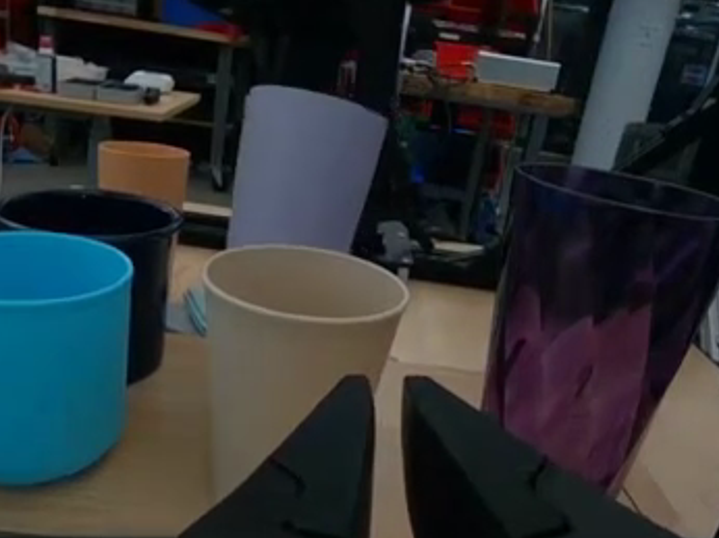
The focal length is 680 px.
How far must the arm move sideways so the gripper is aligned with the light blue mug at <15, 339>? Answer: 0.132 metres left
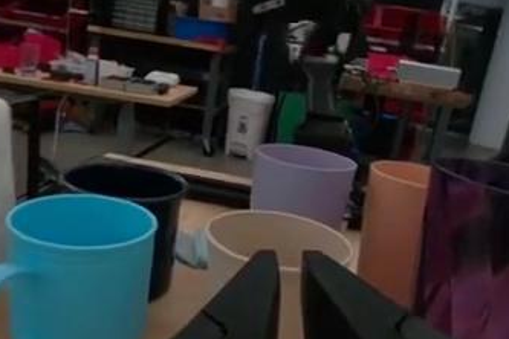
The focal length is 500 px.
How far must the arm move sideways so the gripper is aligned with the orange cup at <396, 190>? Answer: 0.094 metres right
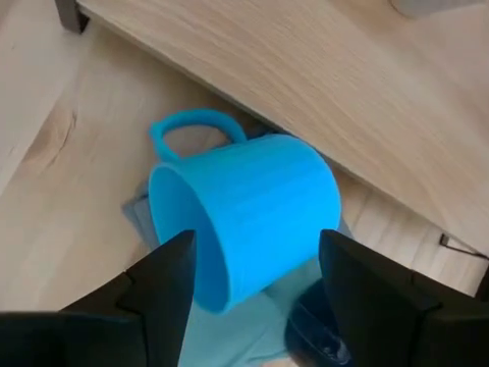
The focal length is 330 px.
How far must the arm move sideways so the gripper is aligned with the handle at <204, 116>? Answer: 0.030 metres left
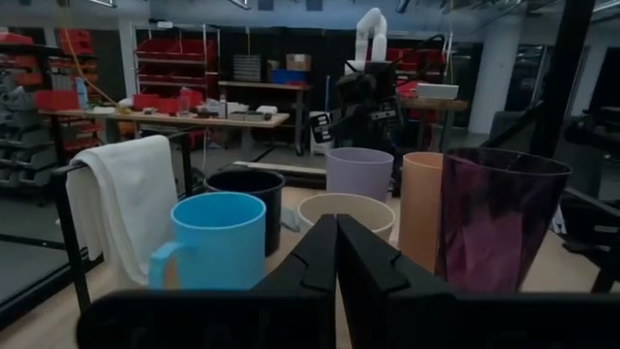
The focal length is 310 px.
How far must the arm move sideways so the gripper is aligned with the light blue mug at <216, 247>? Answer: 0.091 metres left
